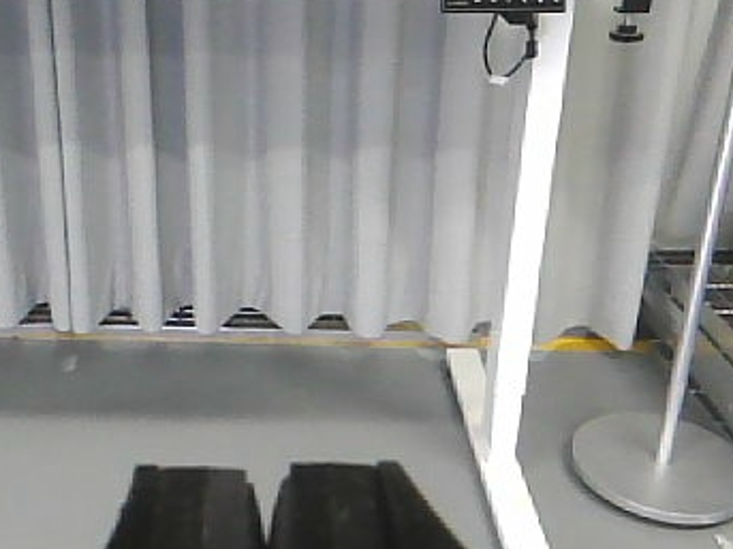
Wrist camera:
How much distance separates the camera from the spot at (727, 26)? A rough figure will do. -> About 2.0 m from the camera.
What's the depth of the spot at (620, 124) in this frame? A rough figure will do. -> About 2.0 m from the camera.
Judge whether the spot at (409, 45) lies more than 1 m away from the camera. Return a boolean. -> True
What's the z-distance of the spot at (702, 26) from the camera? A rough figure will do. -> The depth is 2.0 m.
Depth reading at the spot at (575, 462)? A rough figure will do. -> Roughly 1.8 m.
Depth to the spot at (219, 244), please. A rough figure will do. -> 2.0 m, roughly.
